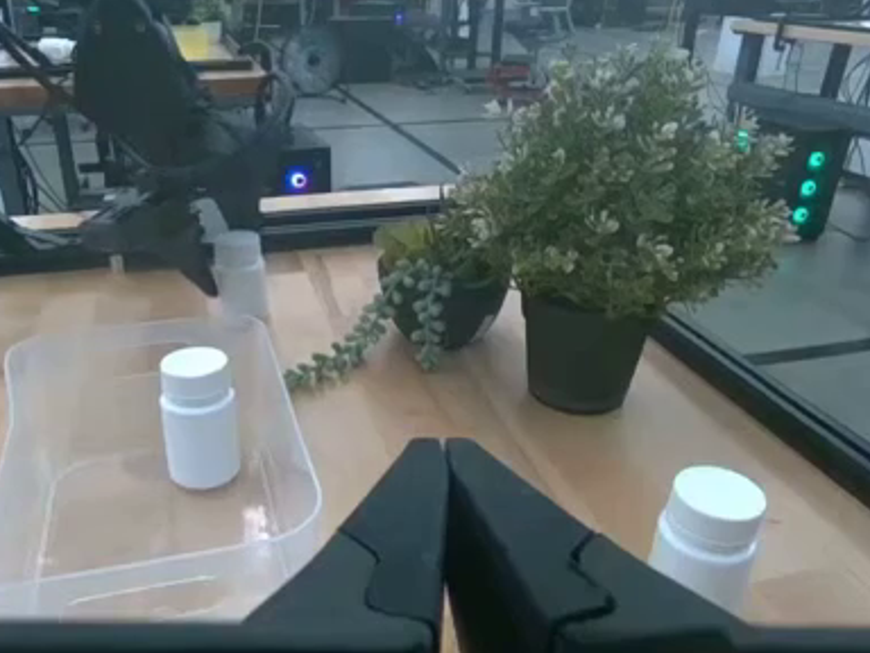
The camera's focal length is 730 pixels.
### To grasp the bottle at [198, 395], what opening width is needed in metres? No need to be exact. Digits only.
0.04

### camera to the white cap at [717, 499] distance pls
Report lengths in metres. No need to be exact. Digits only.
0.29

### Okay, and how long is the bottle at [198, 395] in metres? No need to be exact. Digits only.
0.08

